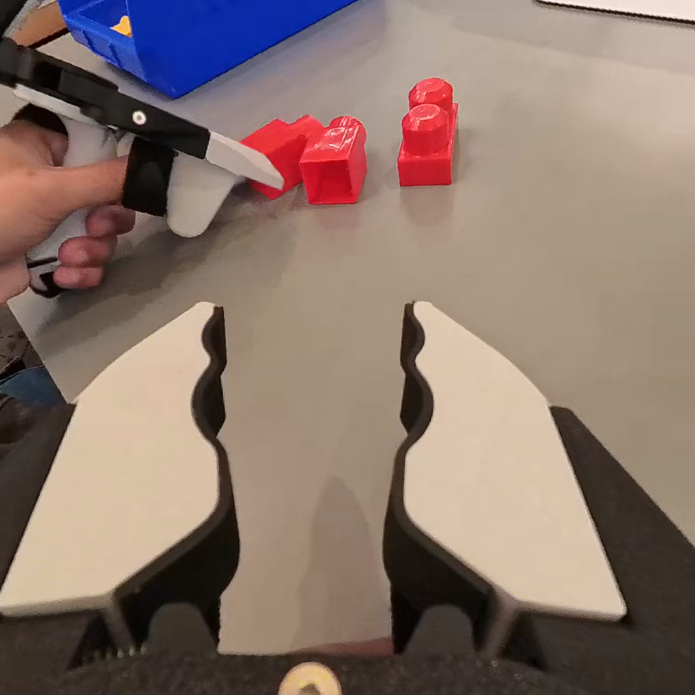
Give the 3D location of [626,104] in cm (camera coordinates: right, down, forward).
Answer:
(17.6, -15.5, 33.8)

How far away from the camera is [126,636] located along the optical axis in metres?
0.063

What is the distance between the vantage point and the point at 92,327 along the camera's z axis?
291mm

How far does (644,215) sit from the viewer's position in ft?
0.895

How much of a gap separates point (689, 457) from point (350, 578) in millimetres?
130

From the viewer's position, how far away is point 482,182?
12.35 inches

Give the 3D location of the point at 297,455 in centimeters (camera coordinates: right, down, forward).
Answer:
(-2.3, 4.7, 21.9)

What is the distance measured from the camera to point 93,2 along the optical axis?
533mm

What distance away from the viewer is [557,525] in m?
0.073

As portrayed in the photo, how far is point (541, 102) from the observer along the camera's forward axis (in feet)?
1.165

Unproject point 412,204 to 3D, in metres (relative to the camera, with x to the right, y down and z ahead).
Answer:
(0.037, -0.086, 0.311)

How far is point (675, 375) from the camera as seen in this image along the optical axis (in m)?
0.215

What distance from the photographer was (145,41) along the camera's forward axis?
0.415m
